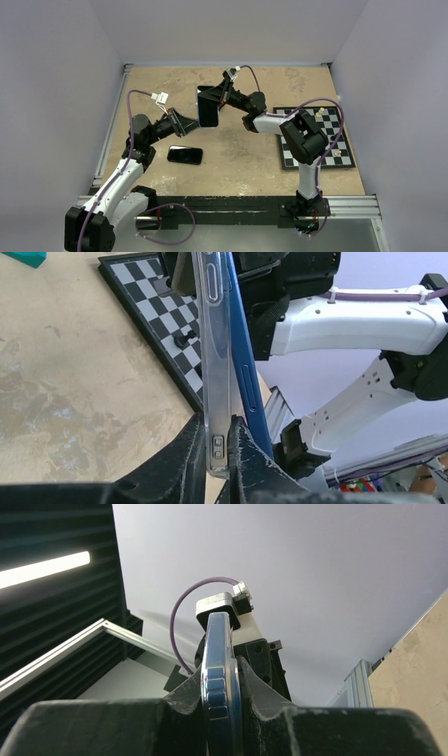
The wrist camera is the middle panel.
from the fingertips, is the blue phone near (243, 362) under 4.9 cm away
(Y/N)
Y
